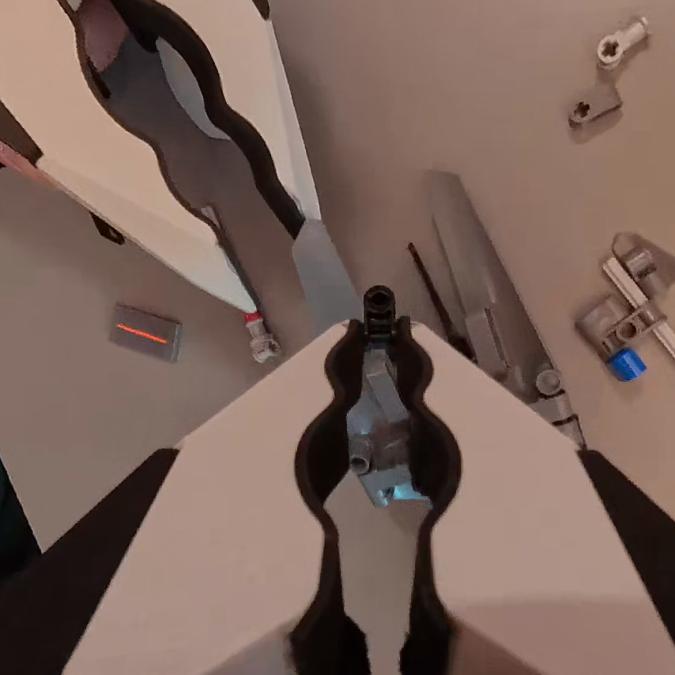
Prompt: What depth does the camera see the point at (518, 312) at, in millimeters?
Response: Roughly 203 millimeters

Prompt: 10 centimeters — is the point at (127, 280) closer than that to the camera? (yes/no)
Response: No

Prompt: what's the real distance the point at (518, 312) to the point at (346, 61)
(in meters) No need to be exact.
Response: Roughly 0.11 meters

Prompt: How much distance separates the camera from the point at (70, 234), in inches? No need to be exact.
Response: Roughly 11 inches

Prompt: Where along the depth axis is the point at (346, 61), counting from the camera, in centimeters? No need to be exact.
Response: Roughly 23 centimeters

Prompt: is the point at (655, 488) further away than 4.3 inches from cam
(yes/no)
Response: Yes

